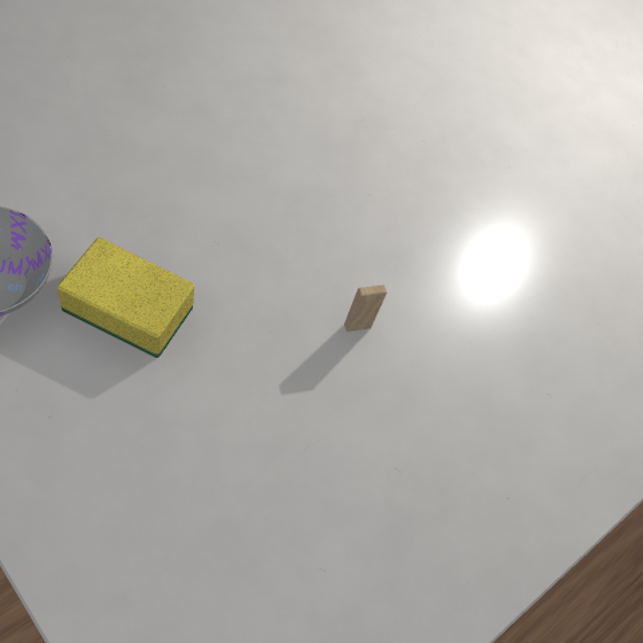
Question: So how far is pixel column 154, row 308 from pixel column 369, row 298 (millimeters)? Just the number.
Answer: 176

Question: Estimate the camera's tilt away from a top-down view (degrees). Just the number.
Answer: 32

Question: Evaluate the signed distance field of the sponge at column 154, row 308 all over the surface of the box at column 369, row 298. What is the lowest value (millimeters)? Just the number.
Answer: 134

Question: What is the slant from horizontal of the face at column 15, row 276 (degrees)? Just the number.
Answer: 0

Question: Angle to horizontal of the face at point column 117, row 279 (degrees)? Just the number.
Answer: 0

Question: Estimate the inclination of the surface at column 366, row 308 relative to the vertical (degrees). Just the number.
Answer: 0

